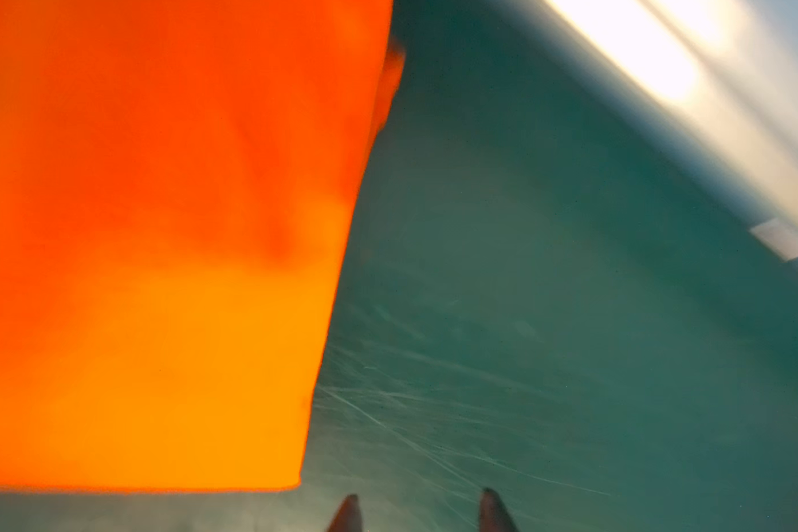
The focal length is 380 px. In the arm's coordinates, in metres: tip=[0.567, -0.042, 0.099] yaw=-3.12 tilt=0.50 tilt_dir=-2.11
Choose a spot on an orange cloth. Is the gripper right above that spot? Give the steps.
Orange cloth: pixel (136, 73)
Spot straight below the gripper: (359, 373)
Gap right in the image ~ -0.074 m
Gap up in the image ~ 0.107 m
Image right, in the arm's axes = (cos(yaw), sin(yaw)) = (cos(-3.12), sin(-3.12)) = (-1.000, -0.022)
Image up, in the arm's axes = (-sin(yaw), cos(yaw)) = (0.022, -1.000)
Move = gap right * image right + gap up * image up = -0.074 * (-1.000, -0.022) + 0.107 * (0.022, -1.000) = (0.076, -0.105) m
New position = tip + move = (0.567, -0.042) + (0.076, -0.105) = (0.643, -0.147) m
Length of the move = sqrt(0.076**2 + (-0.105)**2) = 0.130 m
Lined up (within 0.02 m)? 0.130 >= 0.02, so no
